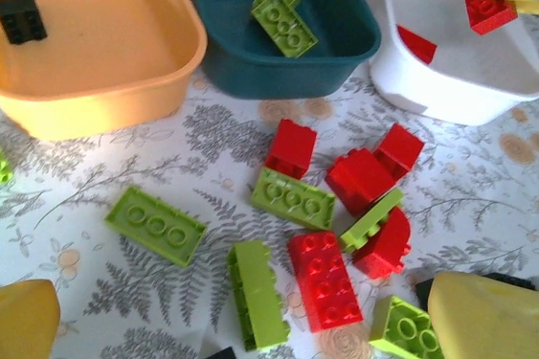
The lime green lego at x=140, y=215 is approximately 3 centimetres in width.
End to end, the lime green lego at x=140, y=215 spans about 6 centimetres.
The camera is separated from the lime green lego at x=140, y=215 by 26 centimetres.
